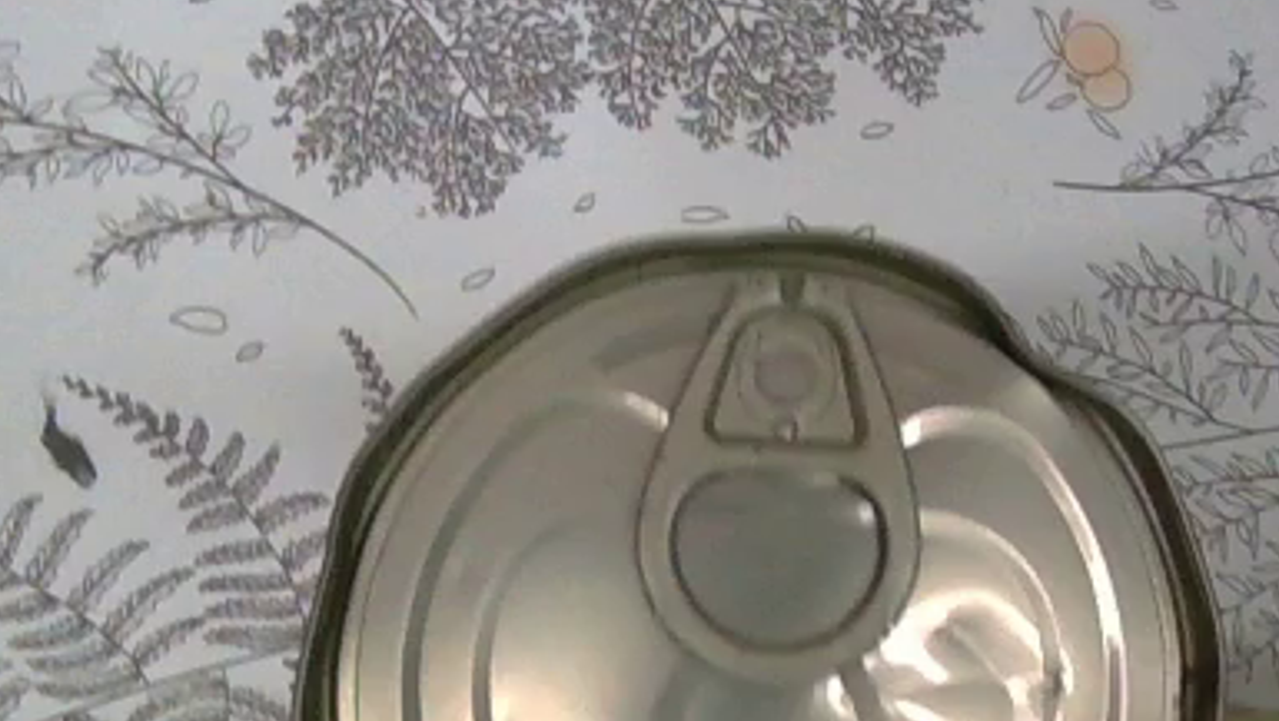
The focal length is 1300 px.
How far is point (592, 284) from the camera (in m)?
0.10
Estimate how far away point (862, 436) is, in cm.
10.5
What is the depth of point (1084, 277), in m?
0.22
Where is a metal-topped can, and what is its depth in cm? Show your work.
Pixel: (762, 669)
Endpoints: (300, 692), (1217, 692)
Span in the image = 1217 - 300 = 917 px
Actual span ~ 7.4 cm
Depth = focal length * actual span / span in the image = 1300 * 7.4 / 917 = 10.5 cm
